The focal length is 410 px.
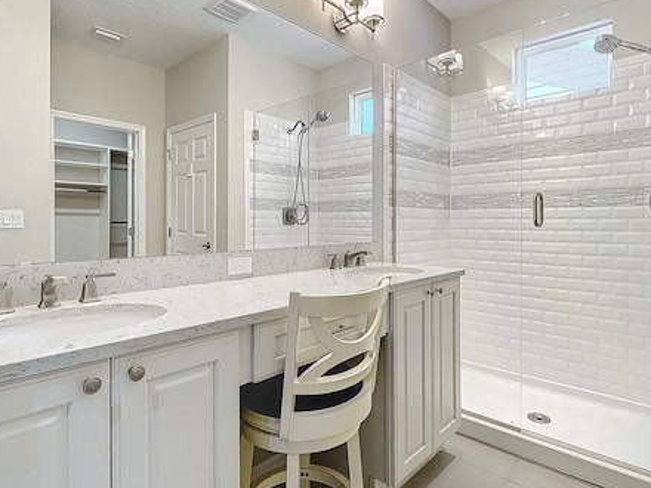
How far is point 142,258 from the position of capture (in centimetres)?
146

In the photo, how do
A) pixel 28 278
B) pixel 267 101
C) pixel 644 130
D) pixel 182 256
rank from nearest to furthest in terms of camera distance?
pixel 28 278 → pixel 182 256 → pixel 267 101 → pixel 644 130

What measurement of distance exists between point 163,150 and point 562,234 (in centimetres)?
236

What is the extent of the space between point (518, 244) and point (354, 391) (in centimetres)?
189

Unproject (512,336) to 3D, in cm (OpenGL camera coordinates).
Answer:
(128, -62, -278)

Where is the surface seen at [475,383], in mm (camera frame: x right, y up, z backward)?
(997, -919, -2721)

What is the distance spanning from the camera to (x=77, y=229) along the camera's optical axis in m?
1.33

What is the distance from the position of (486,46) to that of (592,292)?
1.73 meters

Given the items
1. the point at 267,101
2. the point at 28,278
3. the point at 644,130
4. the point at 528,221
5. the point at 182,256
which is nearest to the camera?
the point at 28,278

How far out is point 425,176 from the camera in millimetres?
2782

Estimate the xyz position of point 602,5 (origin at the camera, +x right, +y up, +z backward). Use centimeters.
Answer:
(158, 136, -225)

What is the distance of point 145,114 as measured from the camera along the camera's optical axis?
1.45 meters

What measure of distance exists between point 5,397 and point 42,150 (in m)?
0.81

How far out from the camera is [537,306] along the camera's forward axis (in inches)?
105

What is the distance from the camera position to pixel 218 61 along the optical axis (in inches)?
64.8

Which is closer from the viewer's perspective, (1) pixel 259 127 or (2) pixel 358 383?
(2) pixel 358 383

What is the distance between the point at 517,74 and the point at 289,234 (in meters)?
1.90

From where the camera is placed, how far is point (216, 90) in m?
1.64

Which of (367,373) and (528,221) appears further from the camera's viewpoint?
(528,221)

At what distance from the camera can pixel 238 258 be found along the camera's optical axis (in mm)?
1754

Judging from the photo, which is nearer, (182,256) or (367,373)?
(367,373)

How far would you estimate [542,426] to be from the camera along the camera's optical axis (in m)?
2.17

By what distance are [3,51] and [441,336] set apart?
1.87 meters
